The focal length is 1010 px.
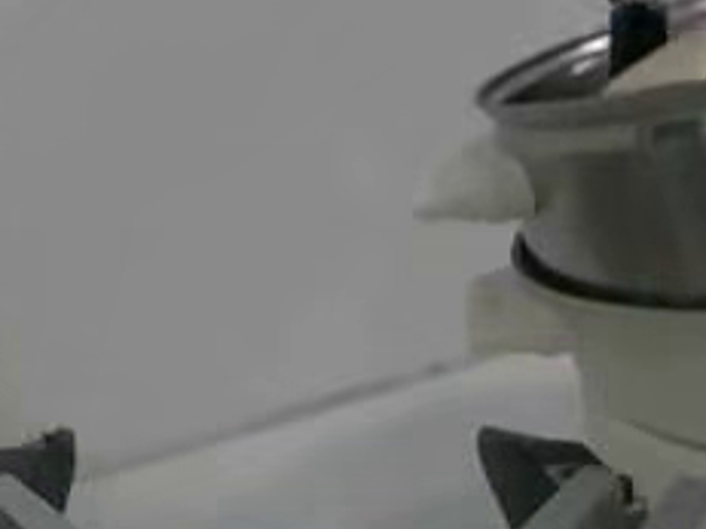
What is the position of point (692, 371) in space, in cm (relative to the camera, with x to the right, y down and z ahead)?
(11.2, 3.5, 35.7)

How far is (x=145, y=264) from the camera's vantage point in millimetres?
741

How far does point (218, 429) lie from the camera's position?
0.772 metres

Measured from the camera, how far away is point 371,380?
30.27 inches

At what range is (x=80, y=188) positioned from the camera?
72.5cm

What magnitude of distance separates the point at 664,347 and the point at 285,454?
0.393 metres

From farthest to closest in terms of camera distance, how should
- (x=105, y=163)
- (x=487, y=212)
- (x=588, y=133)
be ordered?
1. (x=105, y=163)
2. (x=487, y=212)
3. (x=588, y=133)

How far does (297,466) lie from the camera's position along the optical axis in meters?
0.679

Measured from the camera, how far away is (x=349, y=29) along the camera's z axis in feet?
2.315

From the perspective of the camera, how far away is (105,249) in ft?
2.417

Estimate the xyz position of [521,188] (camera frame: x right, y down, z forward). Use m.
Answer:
(0.063, -0.029, 0.396)

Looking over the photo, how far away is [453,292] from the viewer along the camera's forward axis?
29.69 inches

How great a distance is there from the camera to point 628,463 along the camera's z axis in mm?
413

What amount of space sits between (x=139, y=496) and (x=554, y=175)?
43.9 centimetres

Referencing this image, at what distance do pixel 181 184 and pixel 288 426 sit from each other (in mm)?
195

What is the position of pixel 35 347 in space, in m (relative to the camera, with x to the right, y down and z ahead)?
(-0.244, 0.063, 0.753)

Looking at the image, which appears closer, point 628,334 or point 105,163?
point 628,334

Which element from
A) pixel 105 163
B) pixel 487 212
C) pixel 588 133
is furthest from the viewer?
pixel 105 163

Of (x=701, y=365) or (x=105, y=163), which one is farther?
(x=105, y=163)

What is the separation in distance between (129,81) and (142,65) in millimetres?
14

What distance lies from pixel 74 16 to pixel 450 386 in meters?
0.376

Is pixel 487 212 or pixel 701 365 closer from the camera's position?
pixel 701 365

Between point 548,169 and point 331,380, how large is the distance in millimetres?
418
